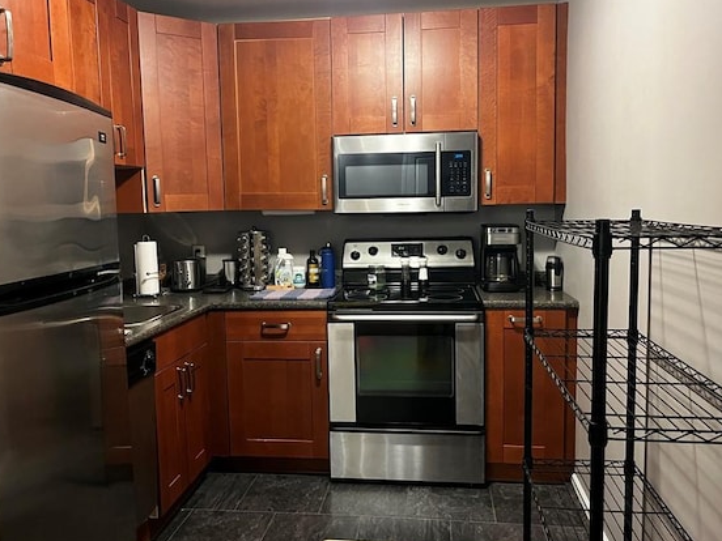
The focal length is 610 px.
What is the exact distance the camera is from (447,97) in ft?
10.0

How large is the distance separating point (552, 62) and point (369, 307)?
1.51 meters

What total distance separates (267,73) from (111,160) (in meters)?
1.49

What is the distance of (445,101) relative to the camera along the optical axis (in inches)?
121

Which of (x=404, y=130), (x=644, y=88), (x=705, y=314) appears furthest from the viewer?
(x=404, y=130)

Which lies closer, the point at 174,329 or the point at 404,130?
the point at 174,329

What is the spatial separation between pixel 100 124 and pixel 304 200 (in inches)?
59.8

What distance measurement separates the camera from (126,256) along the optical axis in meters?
3.28

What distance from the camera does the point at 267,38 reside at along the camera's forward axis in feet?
10.3

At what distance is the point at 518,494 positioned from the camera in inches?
113

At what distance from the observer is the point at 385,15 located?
305 cm

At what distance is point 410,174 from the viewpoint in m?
3.07

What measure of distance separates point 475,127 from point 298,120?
909 millimetres

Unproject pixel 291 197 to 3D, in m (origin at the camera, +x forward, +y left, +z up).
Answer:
(3.22, 0.37, 0.39)

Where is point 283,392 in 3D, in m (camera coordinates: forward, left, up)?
(3.03, 0.39, -0.61)

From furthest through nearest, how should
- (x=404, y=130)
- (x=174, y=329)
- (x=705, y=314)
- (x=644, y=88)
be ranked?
1. (x=404, y=130)
2. (x=174, y=329)
3. (x=644, y=88)
4. (x=705, y=314)

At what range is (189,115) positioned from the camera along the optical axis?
310cm

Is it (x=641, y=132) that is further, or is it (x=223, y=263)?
(x=223, y=263)

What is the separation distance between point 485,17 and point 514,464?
2.20 m

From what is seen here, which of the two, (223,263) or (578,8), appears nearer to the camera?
(578,8)

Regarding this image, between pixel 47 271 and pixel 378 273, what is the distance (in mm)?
2027

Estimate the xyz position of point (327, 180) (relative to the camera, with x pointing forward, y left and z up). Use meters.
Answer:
(3.18, 0.18, 0.47)

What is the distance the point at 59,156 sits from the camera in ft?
5.00
